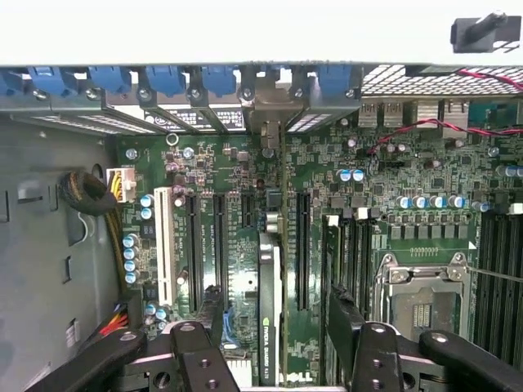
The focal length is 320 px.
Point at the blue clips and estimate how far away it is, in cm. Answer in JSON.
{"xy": [167, 79], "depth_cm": 11.4}
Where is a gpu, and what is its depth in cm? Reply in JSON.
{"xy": [268, 310], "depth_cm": 17.7}
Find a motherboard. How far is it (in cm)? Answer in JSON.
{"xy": [327, 212], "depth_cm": 24.3}
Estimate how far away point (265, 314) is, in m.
0.18
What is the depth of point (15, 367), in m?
0.14
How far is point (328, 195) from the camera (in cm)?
24.1
